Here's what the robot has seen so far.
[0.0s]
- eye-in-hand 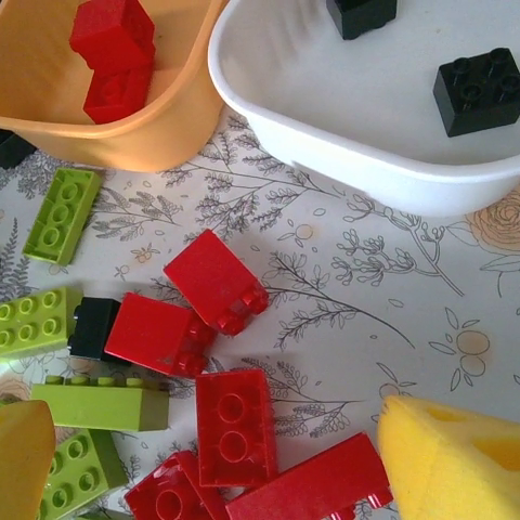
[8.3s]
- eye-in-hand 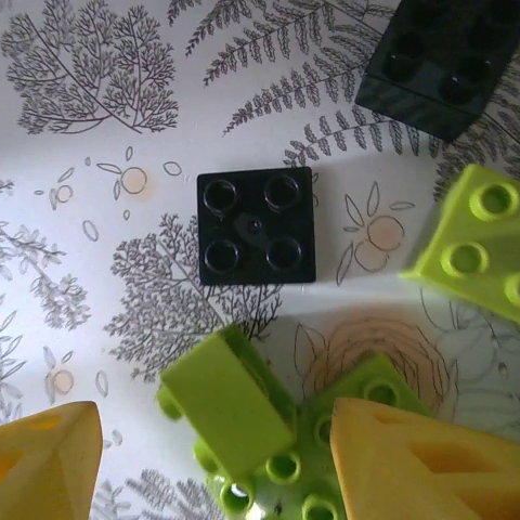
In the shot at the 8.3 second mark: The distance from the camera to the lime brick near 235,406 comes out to 9.9 cm.
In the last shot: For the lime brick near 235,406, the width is 3.0 cm.
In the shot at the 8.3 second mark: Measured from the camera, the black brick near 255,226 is 11.3 cm away.
